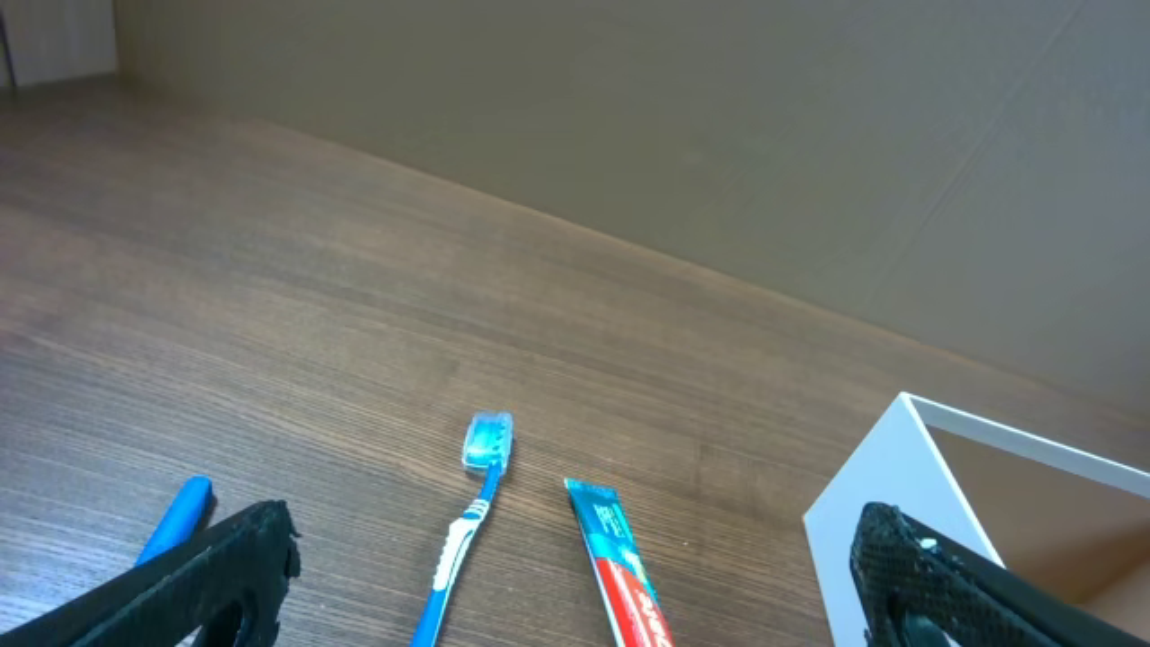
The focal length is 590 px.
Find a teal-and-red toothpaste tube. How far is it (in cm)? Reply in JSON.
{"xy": [597, 500], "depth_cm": 29.7}
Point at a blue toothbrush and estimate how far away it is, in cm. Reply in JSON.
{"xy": [493, 425], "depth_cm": 31.6}
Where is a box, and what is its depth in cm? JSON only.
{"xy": [1039, 504], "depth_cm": 31.4}
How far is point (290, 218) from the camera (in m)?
0.457
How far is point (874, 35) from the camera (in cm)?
47.3
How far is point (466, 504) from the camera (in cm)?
28.7
